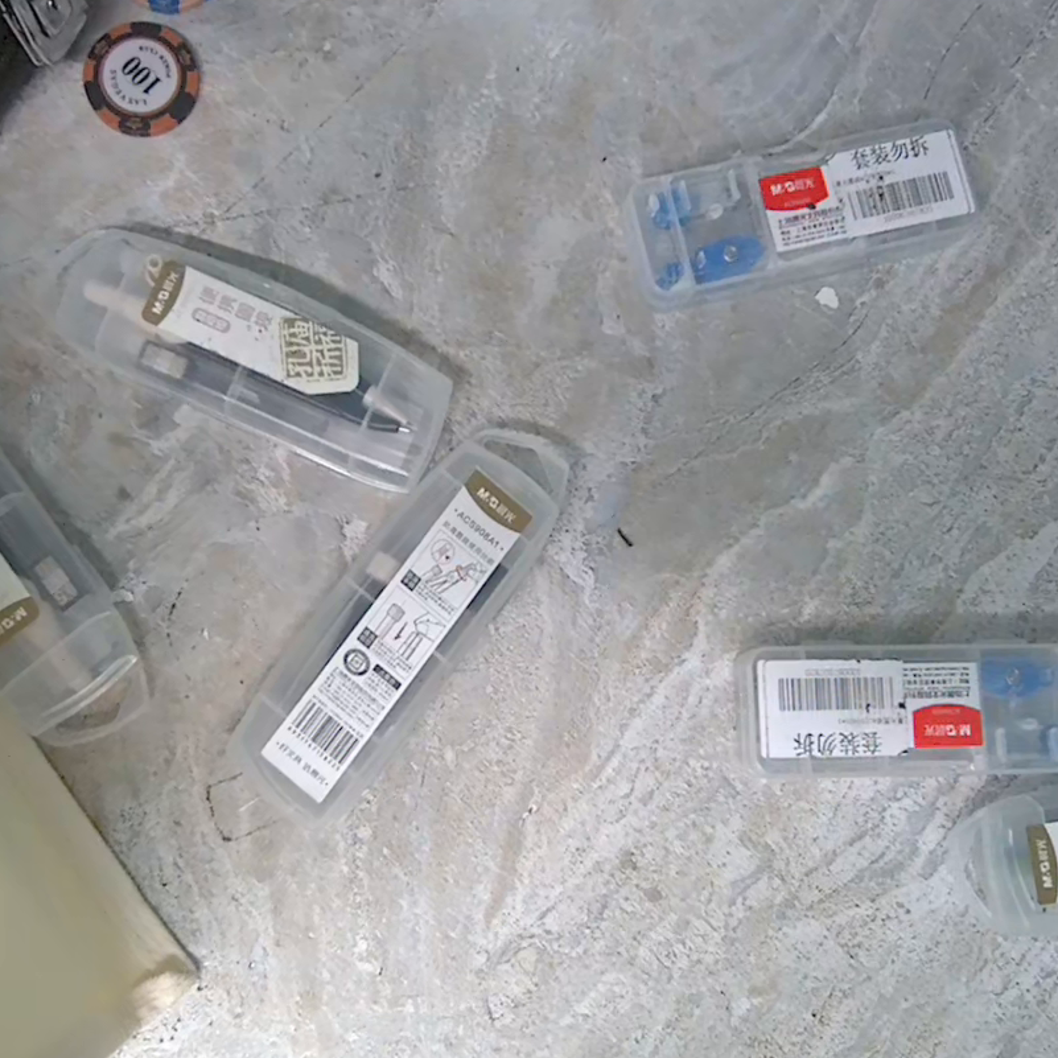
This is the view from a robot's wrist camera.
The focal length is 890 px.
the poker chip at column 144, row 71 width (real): 0.041 meters
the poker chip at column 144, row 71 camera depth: 0.322 meters
